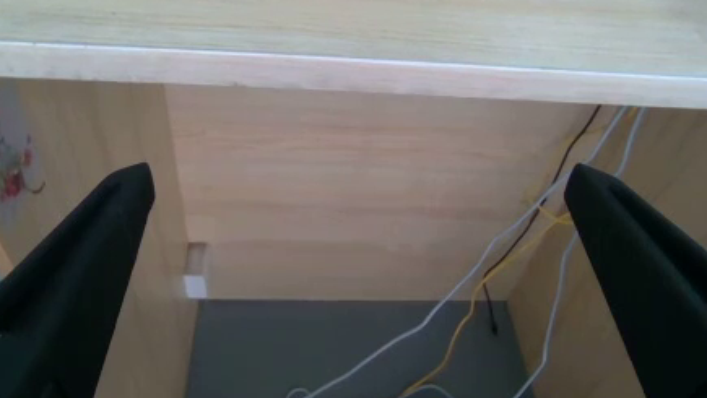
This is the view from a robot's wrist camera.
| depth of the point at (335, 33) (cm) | 26 |
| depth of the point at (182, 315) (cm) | 99 |
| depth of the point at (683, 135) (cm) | 76 |
